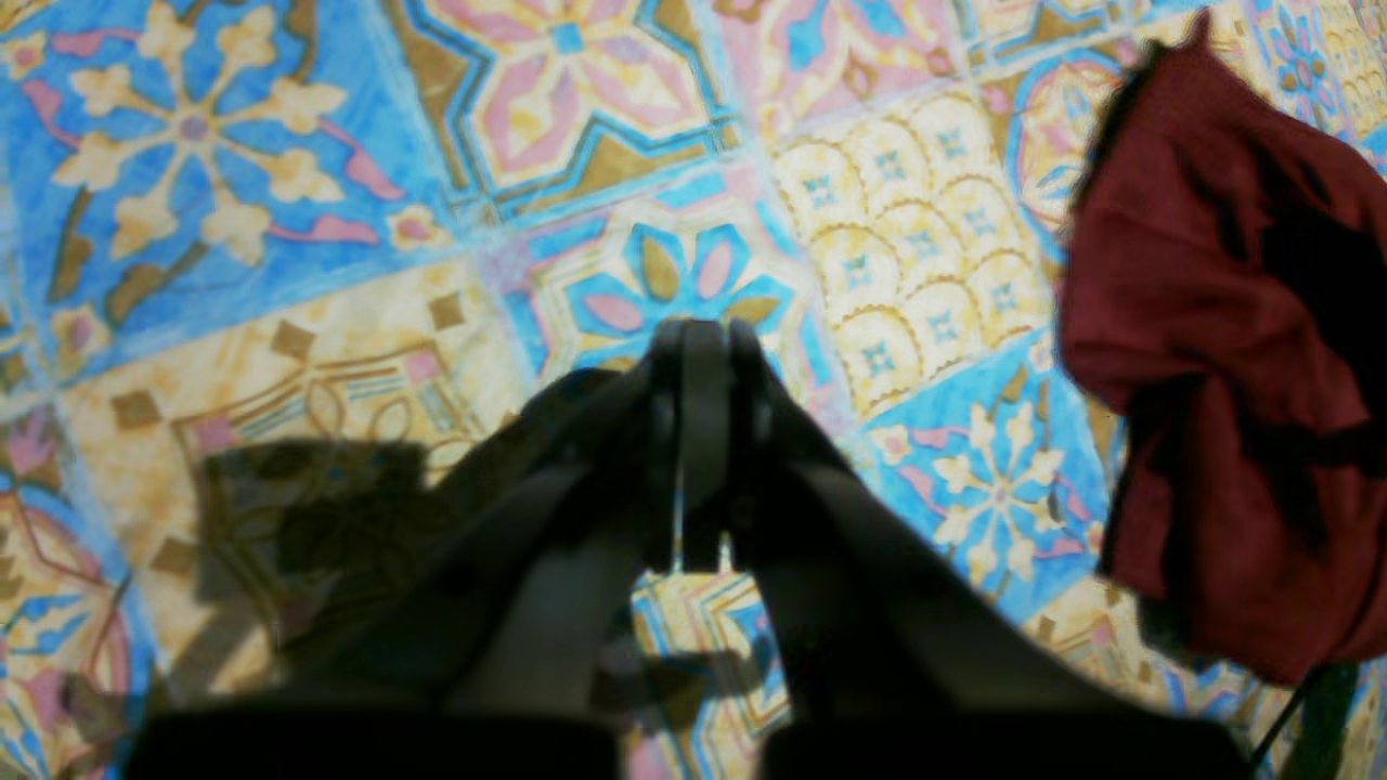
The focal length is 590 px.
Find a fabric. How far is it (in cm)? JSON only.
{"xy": [1226, 283], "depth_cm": 22.3}
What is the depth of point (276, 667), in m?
0.13
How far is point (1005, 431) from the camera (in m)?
0.20
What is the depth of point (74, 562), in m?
0.12
